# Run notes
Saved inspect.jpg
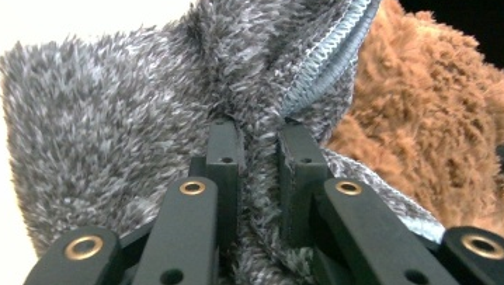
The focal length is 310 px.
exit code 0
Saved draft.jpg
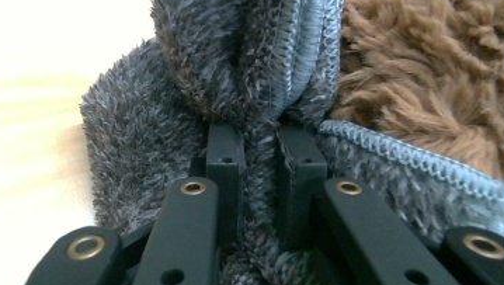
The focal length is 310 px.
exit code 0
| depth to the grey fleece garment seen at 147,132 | 5 in |
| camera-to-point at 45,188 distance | 5 in |
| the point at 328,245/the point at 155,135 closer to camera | the point at 328,245 |
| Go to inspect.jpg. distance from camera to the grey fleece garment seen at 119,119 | 5 in |
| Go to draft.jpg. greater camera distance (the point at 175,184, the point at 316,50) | the point at 316,50 |
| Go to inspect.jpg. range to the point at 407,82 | 7 in |
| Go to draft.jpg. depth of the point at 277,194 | 4 in |
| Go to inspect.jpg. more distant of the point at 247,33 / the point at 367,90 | the point at 367,90 |
